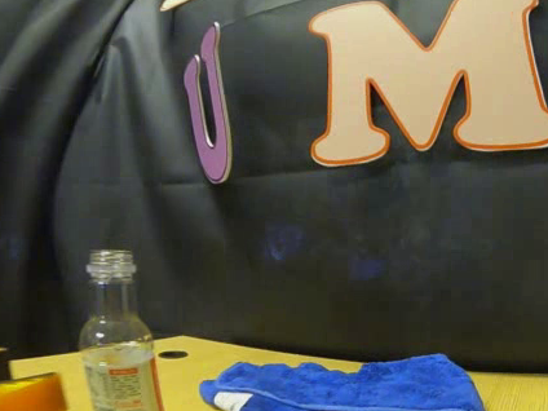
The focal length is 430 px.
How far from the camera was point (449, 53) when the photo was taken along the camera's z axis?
559 millimetres

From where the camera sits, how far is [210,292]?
841 millimetres

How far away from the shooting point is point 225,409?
42.7 centimetres

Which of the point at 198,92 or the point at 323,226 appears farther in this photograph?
the point at 198,92

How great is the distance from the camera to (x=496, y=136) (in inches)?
19.96

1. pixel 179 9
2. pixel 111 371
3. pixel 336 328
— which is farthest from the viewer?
pixel 179 9

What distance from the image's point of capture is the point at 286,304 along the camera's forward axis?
0.721 meters

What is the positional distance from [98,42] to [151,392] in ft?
3.934

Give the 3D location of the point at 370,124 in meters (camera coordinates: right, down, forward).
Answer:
(0.142, -0.144, 0.618)

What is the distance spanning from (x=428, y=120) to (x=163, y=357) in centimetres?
65.3

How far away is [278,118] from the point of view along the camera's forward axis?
741 millimetres

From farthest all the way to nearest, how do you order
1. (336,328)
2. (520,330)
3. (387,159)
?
(336,328) → (387,159) → (520,330)

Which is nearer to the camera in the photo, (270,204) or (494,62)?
(494,62)

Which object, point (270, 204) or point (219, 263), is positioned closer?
point (270, 204)

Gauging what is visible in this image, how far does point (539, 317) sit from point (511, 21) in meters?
0.519

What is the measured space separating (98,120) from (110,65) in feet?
0.678

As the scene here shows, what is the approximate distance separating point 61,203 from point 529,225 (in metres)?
0.999

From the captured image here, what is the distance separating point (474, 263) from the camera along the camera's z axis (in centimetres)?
52.0

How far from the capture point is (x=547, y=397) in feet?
1.221

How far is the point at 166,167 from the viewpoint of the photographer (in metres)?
0.949

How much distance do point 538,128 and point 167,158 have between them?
77.0 cm

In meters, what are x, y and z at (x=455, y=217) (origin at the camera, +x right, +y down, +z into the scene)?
(0.254, 0.016, 0.539)

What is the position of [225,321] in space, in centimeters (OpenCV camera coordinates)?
(-10.9, 26.0, 81.6)
